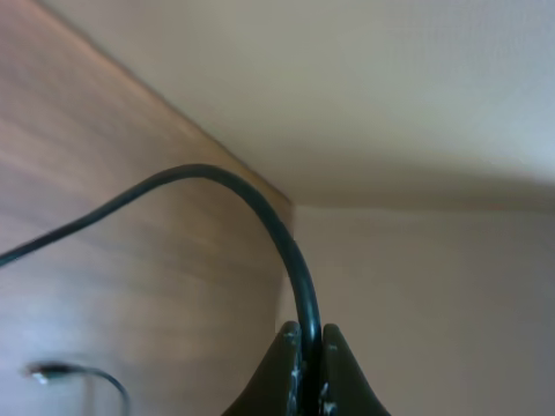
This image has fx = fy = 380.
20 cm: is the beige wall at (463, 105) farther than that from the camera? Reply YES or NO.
YES
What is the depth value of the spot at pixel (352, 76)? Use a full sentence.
Seen from the camera, the spot at pixel (352, 76) lies at a depth of 47.5 cm.
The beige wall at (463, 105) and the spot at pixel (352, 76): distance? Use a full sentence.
Going straight from the beige wall at (463, 105) to the spot at pixel (352, 76) covers 16.2 cm.
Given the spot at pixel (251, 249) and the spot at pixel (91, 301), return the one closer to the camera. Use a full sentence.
Depth-wise, of the spot at pixel (251, 249) and the spot at pixel (91, 301), the nearer is the spot at pixel (91, 301).
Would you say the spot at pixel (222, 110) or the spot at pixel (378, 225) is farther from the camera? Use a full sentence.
Of the two, the spot at pixel (222, 110) and the spot at pixel (378, 225), the farther is the spot at pixel (378, 225).
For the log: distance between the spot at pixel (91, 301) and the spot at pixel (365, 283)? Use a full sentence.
The vector from the spot at pixel (91, 301) to the spot at pixel (365, 283) has a length of 60.1 cm.
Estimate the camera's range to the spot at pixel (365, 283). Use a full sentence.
From the lens, the spot at pixel (365, 283) is about 89.1 cm away.
